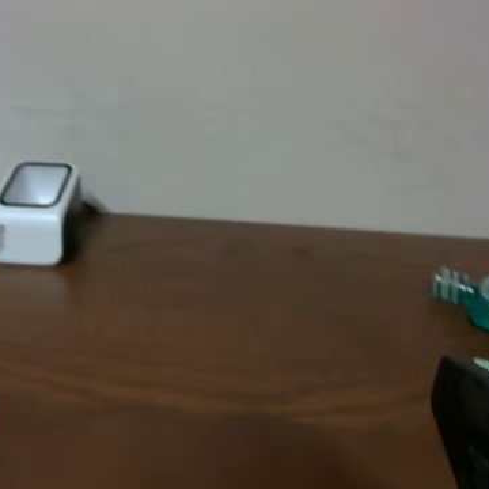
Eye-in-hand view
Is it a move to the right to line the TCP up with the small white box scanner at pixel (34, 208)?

No

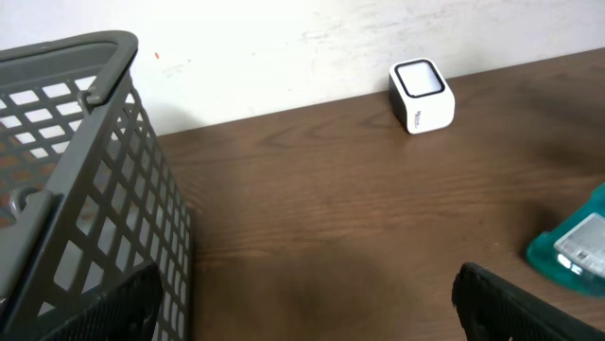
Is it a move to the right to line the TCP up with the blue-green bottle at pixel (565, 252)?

Yes

